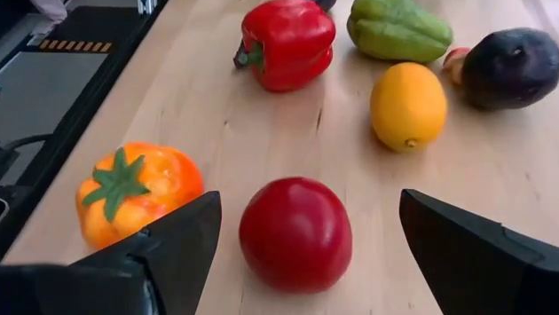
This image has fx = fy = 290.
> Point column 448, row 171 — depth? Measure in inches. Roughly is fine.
9 in
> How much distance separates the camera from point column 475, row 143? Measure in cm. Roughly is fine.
25 cm
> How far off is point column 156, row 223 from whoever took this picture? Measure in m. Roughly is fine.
0.08 m
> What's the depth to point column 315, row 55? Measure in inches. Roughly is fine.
11 in
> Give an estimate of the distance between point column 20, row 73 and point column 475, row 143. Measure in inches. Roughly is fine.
122 in
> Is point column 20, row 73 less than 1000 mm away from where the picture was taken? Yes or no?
no
